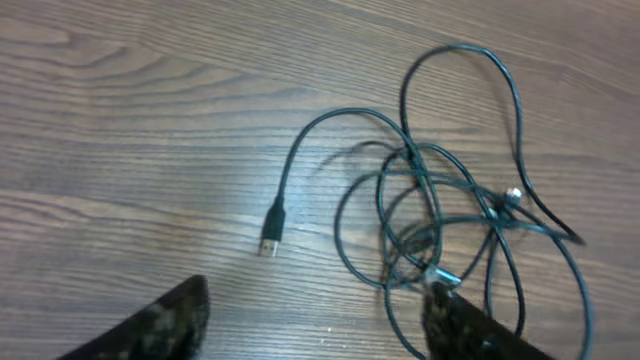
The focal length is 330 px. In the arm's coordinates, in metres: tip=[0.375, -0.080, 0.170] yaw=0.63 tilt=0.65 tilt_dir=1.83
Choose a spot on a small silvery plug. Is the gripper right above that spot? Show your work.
Small silvery plug: at (269, 242)
Where the gripper would land: (260, 252)
Gap right in the picture: about 0.007 m
Gap up in the picture: about 0.007 m
Picture right, in the arm's axes = (cos(yaw), sin(yaw)) = (cos(0.63), sin(0.63)) = (0.808, 0.589)
Picture up, in the arm's axes = (-sin(yaw), cos(yaw)) = (-0.589, 0.808)
Move = gap right * picture right + gap up * picture up = 0.007 * (0.808, 0.589) + 0.007 * (-0.589, 0.808) = (0.002, 0.010) m
Target = tip + move = (0.375, -0.080) + (0.002, 0.010) = (0.377, -0.070) m
Distance to move = sqrt(0.002^2 + 0.010^2) = 0.010 m
Lined up (within 0.02 m)? 0.010 < 0.02, so yes
